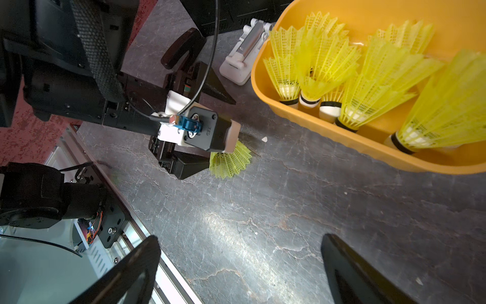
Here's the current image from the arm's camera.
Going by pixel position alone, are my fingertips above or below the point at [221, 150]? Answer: Below
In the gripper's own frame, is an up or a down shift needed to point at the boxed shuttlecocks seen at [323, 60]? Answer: Up
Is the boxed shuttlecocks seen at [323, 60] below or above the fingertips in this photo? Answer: Above
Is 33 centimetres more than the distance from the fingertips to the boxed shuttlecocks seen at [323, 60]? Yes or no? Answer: Yes
